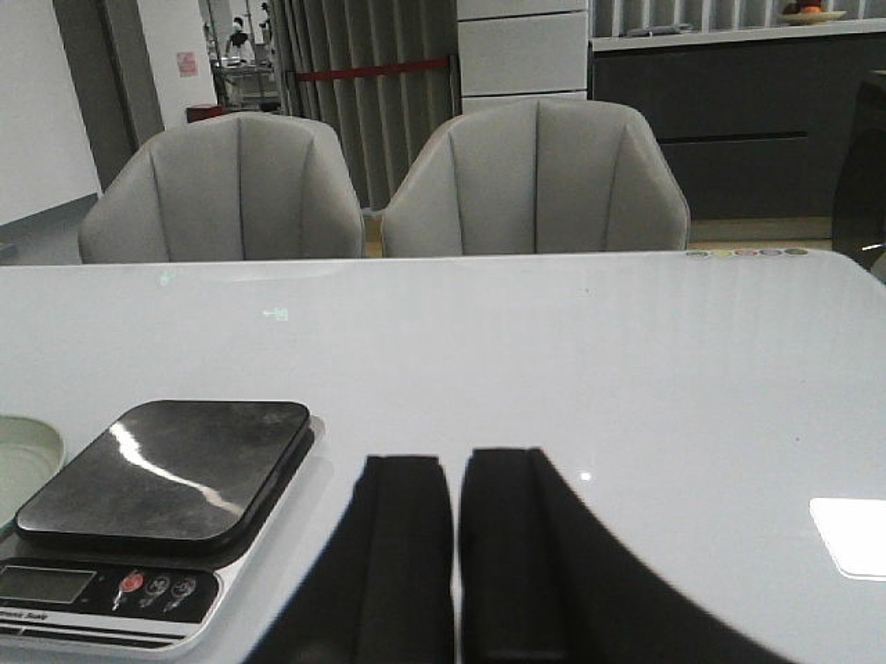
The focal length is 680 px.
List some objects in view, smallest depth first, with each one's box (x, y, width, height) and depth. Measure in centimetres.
1. black digital kitchen scale: [0, 401, 313, 249]; 36.3 cm
2. beige upholstered chair: [382, 98, 307, 159]; 116.2 cm
3. beige upholstered chair: [79, 113, 285, 150]; 126.4 cm

